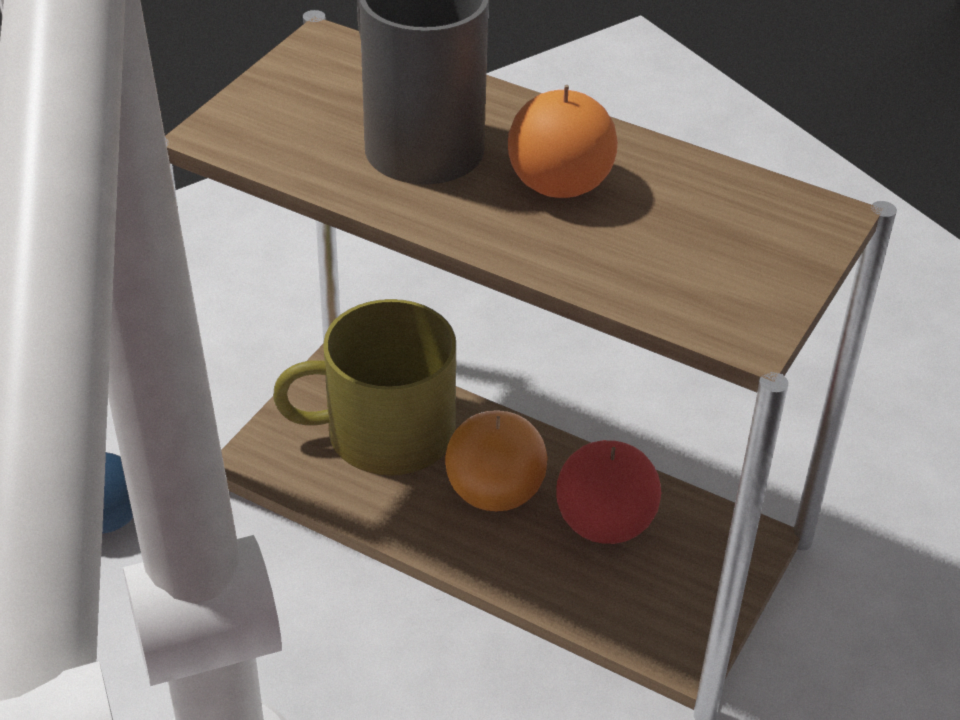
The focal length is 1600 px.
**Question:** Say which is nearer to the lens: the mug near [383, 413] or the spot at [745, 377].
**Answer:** spot at [745, 377]

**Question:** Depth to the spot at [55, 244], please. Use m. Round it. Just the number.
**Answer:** 0.57

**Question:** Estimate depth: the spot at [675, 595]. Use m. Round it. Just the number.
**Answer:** 1.04

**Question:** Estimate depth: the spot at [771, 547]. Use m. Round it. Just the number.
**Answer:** 1.08

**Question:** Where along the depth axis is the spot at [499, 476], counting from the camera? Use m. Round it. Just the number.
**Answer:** 1.05

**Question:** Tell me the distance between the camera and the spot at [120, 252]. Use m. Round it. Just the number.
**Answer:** 0.72

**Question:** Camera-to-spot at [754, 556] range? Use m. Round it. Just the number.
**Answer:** 1.07

